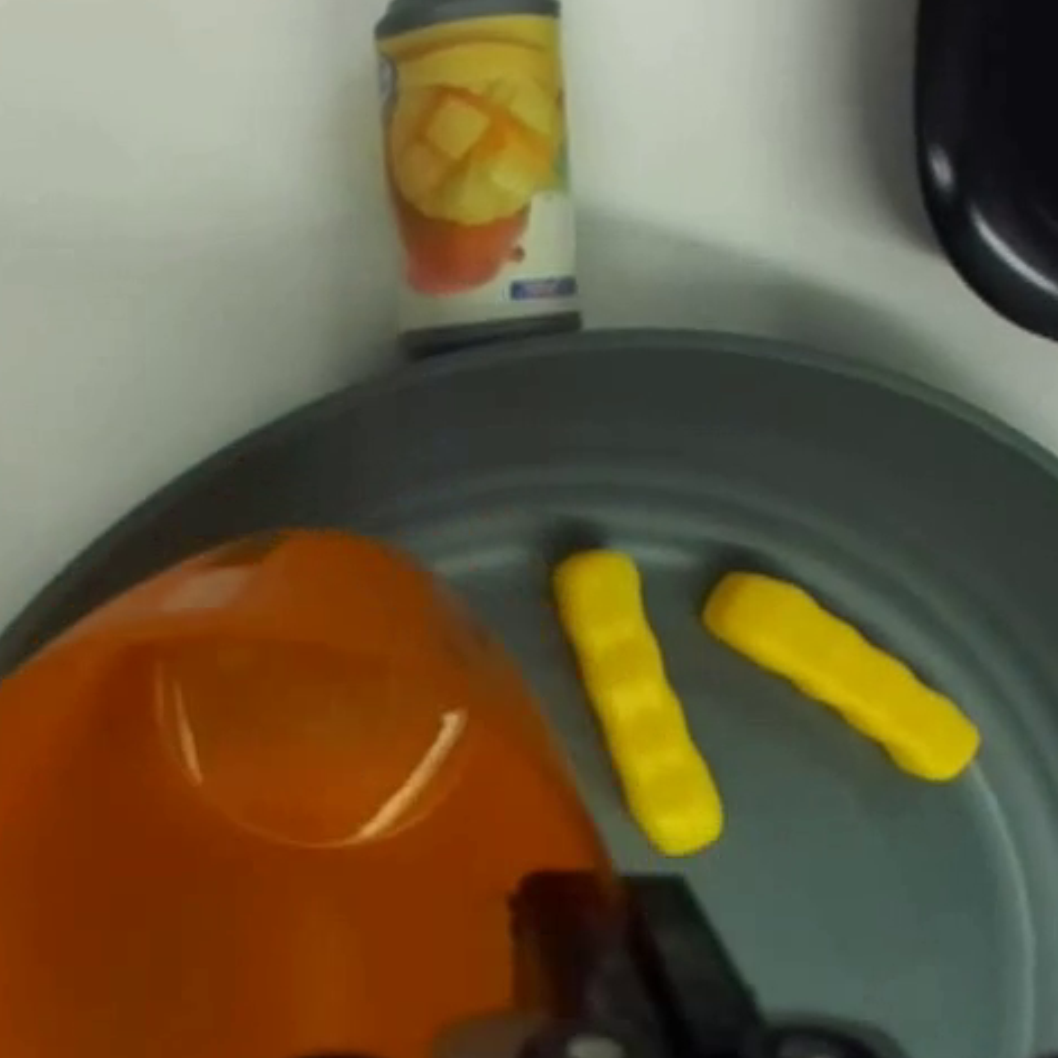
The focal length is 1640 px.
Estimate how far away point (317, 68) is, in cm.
25.1
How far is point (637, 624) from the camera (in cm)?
26.9
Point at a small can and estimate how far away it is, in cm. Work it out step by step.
Position in the image: (474, 88)
Edges: (387, 169), (568, 156)
Apparent size = sqrt((568 - 387)**2 + (169 - 156)**2) = 181 px
True size ~ 2.8 cm
Depth = focal length * true size / apparent size = 1640 * 2.8 / 181 = 25.4 cm
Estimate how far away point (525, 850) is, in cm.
19.2
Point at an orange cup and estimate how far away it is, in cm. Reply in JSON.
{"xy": [135, 895], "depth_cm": 20.2}
